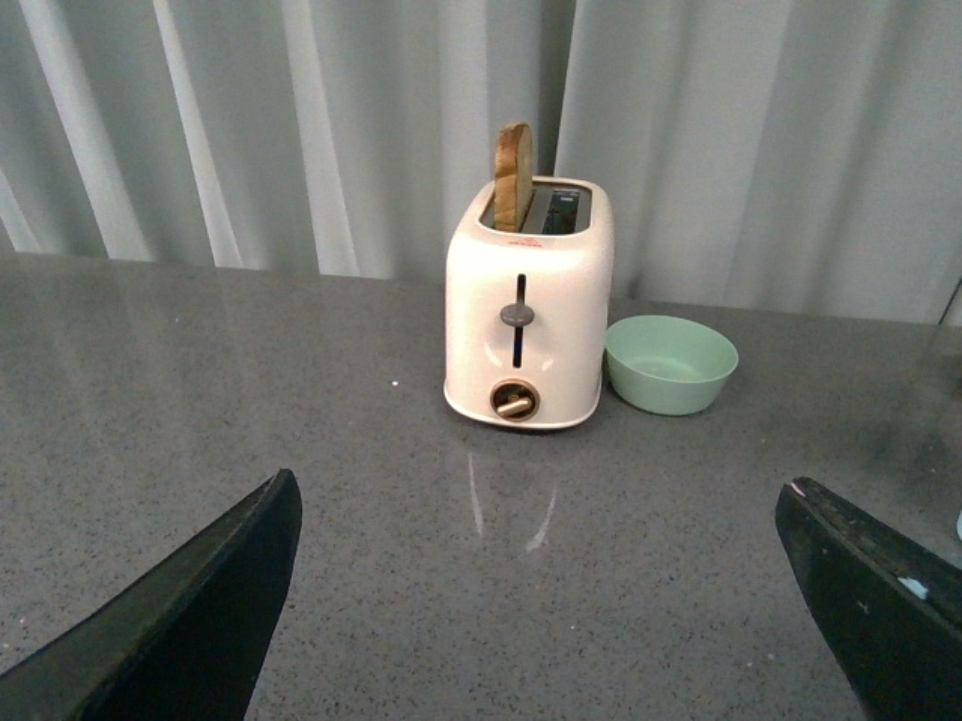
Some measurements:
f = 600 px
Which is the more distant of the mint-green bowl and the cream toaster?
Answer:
the mint-green bowl
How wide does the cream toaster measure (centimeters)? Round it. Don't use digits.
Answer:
twelve centimetres
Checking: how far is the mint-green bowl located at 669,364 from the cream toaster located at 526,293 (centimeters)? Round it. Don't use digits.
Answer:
twenty-four centimetres
